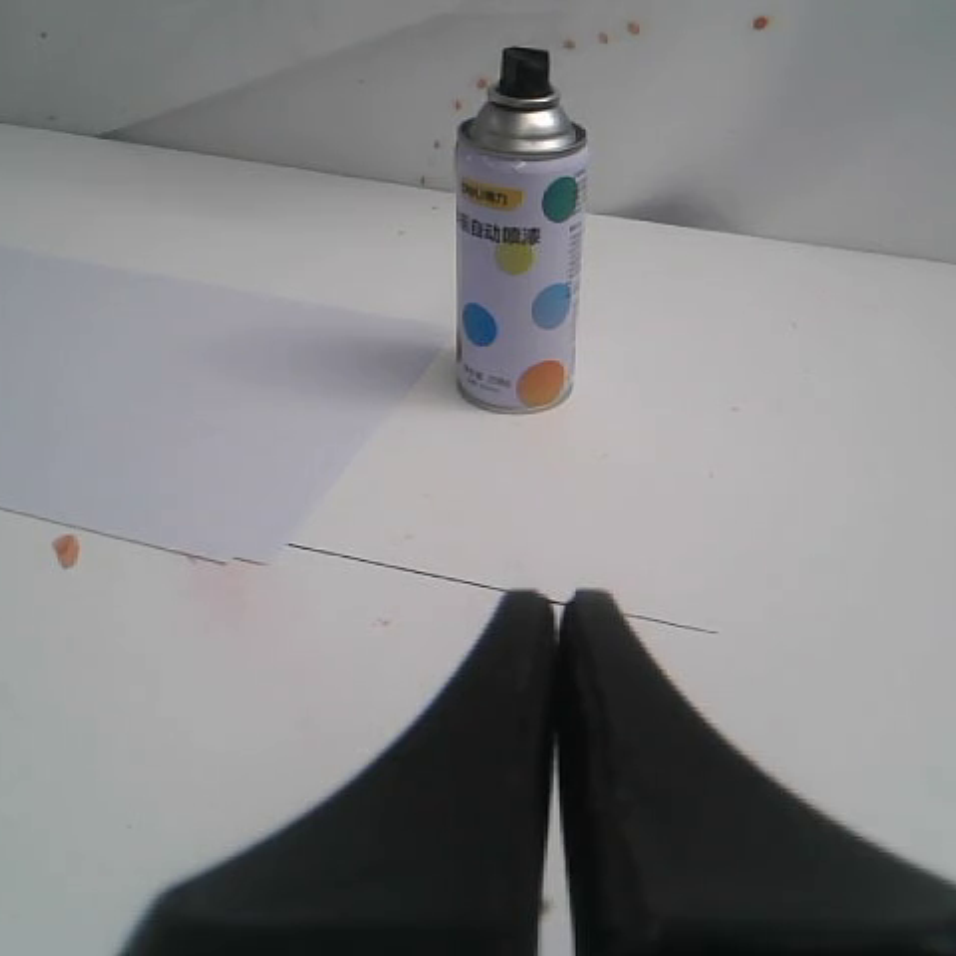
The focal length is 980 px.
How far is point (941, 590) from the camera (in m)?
0.396
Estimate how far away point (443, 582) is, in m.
0.387
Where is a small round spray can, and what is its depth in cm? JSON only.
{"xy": [518, 150], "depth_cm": 41.7}
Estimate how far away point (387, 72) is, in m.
0.712
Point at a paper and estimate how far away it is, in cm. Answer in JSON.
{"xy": [156, 409], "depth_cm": 48.0}
